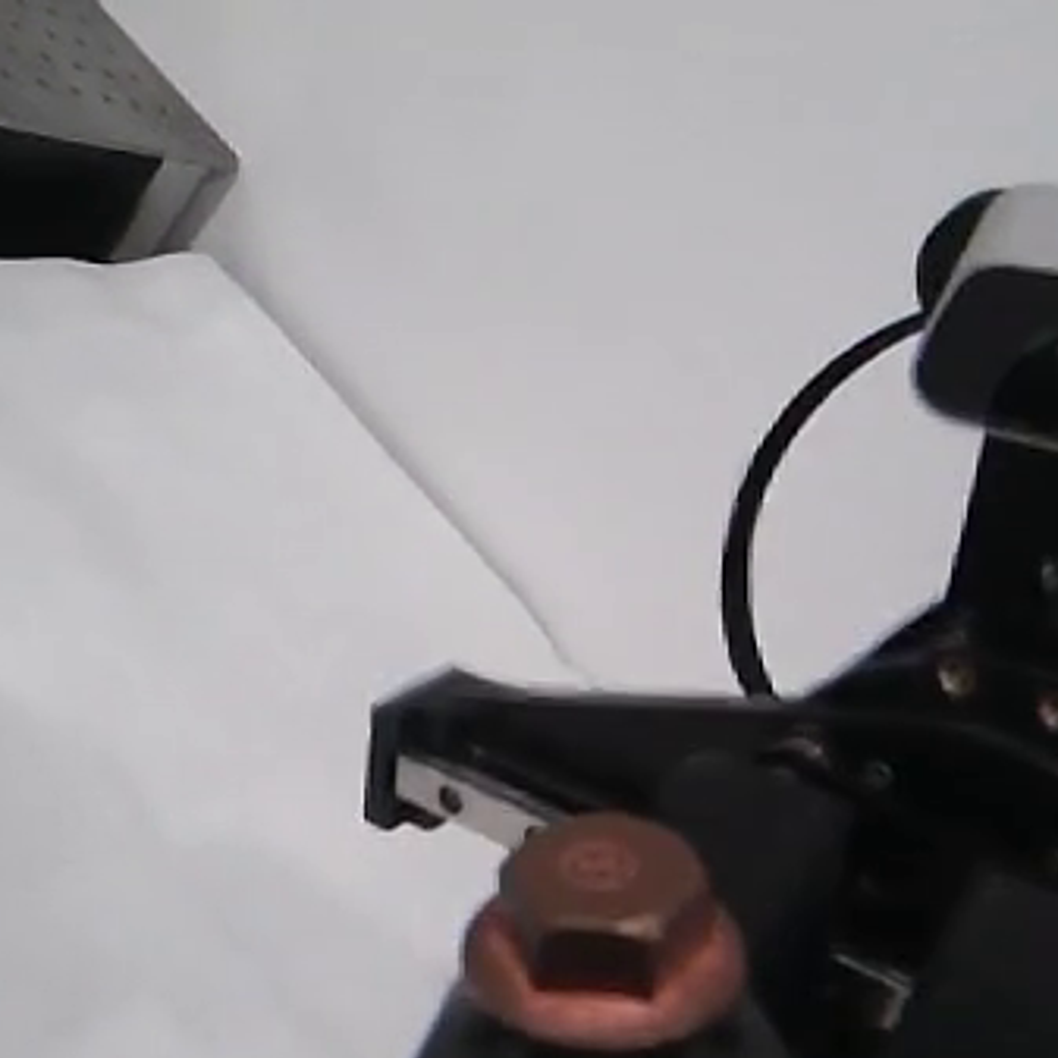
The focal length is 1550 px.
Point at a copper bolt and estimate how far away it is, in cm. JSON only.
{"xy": [601, 949], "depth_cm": 10.0}
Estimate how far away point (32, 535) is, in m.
0.646
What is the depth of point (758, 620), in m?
0.848
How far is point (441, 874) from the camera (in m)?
0.676
